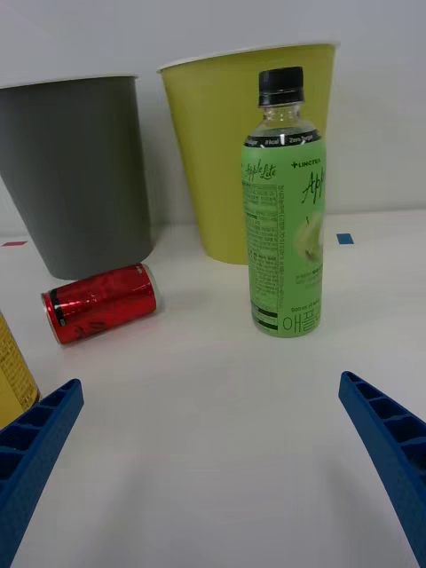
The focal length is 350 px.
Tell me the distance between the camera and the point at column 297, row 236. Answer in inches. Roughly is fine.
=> 10 in
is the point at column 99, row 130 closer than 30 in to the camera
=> yep
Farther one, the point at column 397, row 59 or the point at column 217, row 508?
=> the point at column 397, row 59
